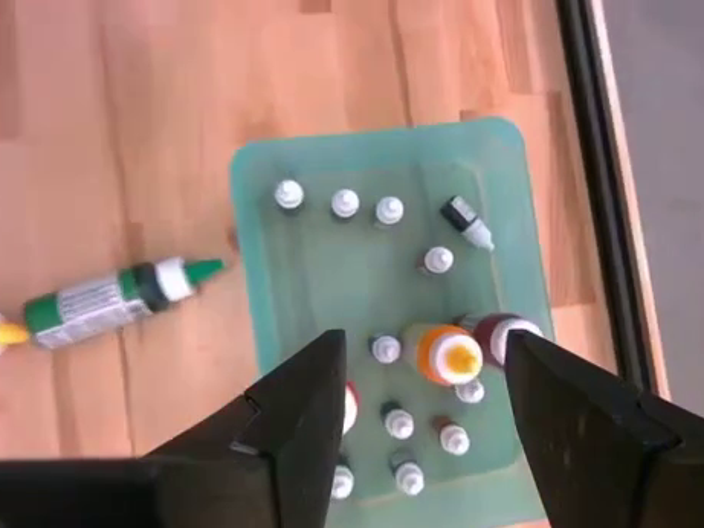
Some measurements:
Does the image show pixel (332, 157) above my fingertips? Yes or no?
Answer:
yes
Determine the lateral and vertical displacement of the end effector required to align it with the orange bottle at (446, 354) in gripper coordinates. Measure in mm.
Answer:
19 millimetres right and 81 millimetres down
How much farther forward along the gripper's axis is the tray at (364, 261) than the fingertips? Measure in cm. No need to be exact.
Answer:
25 centimetres
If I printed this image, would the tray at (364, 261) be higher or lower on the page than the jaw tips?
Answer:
higher
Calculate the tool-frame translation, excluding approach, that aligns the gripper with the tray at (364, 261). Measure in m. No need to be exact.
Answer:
0.03 metres left and 0.06 metres down
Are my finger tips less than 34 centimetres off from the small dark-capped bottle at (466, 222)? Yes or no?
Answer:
yes
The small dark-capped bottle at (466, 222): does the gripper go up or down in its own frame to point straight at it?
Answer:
down
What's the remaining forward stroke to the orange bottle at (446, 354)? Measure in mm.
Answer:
143 millimetres
